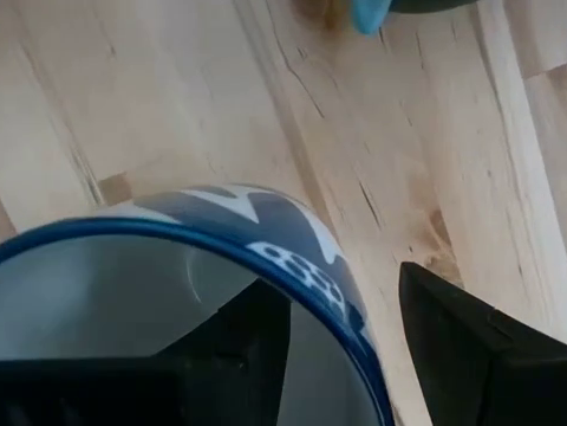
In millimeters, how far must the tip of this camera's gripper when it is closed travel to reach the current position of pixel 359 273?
57

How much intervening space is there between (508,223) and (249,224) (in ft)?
0.417

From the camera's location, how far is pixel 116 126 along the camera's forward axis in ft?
0.532

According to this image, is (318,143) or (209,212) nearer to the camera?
(209,212)

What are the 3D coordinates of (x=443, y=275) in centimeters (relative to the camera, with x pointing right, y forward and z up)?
(6.8, 15.9, -2.6)

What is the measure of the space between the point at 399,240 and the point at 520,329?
0.095 m

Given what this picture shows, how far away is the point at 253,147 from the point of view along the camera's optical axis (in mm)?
158

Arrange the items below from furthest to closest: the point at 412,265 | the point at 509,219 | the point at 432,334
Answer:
1. the point at 509,219
2. the point at 412,265
3. the point at 432,334

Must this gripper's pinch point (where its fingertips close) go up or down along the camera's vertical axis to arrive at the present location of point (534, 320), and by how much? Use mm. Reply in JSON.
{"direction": "down", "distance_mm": 28}

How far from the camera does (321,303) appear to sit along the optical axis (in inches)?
2.28

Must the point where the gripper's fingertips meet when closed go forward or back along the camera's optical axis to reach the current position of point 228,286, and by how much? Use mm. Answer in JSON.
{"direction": "forward", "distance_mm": 52}

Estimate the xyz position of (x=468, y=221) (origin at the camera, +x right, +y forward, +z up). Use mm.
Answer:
(77, 153, -4)

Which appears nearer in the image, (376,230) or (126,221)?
(126,221)

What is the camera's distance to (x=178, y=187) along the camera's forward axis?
16.5 cm

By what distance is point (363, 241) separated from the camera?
0.525 ft

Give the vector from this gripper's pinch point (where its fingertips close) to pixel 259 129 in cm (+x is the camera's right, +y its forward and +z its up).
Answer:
(-2.8, 4.8, 5.2)

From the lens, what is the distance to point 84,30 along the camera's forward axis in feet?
0.513

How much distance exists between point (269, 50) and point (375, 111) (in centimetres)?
4.7

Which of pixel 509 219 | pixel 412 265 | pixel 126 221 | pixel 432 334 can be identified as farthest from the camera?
pixel 509 219

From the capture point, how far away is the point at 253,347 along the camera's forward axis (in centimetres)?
6.1

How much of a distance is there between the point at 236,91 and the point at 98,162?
0.216 ft

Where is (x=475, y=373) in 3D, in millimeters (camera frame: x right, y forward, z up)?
(33, 64, -28)

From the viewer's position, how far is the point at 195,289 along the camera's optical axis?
0.161 metres

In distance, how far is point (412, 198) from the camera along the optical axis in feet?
0.506

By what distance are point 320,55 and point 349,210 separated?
2.45 inches

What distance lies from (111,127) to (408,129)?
4.75 inches

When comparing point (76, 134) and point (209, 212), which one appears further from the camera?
point (76, 134)
